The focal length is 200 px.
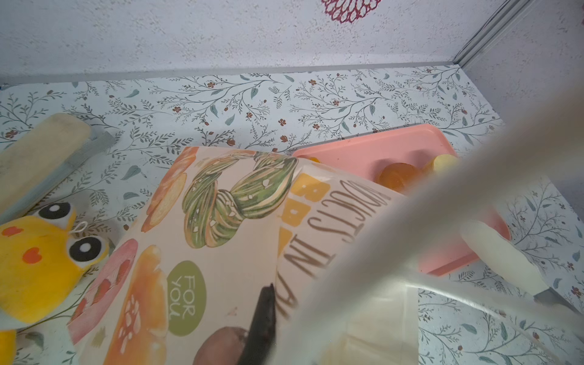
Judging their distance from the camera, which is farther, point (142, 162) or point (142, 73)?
point (142, 73)

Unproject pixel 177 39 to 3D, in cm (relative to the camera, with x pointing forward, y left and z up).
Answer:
(42.4, 20.1, 27.5)

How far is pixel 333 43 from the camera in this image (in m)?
0.517

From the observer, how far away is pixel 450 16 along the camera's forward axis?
531 mm

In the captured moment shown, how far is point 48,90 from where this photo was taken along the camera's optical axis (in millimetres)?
385

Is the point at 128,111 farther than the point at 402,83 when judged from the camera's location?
No

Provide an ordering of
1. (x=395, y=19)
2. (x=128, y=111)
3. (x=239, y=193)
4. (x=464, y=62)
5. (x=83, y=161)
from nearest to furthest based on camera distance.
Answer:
(x=239, y=193) → (x=83, y=161) → (x=128, y=111) → (x=395, y=19) → (x=464, y=62)

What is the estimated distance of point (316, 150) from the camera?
40.8 cm

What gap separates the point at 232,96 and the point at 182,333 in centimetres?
42.1

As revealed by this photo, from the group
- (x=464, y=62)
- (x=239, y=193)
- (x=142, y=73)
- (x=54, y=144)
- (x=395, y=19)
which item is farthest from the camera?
(x=464, y=62)

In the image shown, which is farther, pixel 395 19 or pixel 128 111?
pixel 395 19

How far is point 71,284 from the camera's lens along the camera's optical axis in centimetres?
23.9

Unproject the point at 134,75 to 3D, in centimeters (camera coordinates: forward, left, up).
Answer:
(43.0, 29.3, 20.6)

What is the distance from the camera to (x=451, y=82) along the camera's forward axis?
0.580 metres

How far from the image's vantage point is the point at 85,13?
0.354m

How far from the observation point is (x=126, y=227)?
30.9 cm

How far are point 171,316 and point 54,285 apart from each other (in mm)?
224

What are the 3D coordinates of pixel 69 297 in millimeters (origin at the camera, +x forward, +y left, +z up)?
(265, 266, -142)

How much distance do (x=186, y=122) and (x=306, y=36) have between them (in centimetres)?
33.8

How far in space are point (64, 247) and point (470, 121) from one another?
830 mm

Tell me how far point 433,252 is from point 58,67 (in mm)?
787

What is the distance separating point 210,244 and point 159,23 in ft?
1.497

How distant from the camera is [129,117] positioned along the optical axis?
38.6cm
